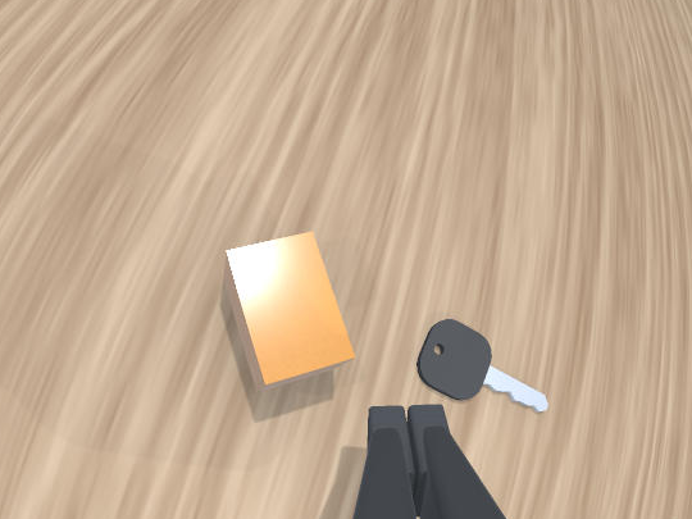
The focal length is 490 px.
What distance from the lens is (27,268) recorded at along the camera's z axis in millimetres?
145

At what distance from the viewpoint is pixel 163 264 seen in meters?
0.159

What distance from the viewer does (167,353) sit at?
0.490 ft

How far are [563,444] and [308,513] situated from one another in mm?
104

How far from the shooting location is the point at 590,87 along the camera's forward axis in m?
0.258

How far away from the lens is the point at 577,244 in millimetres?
211

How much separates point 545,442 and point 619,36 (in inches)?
11.48

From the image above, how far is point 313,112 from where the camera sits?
0.196 metres

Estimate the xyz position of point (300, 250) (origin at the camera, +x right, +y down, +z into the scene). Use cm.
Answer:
(-1.4, -0.3, 14.6)

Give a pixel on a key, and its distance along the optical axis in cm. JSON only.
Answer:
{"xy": [468, 367], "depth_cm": 17.2}

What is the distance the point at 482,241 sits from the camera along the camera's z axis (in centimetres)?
19.6

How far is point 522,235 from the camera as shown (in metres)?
0.203

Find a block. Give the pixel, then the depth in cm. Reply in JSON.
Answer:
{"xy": [285, 310], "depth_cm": 13.8}

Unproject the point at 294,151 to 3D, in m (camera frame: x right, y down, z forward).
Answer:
(-0.020, -0.042, 0.187)

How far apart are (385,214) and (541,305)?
0.076 meters

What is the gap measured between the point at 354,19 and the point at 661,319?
215 millimetres
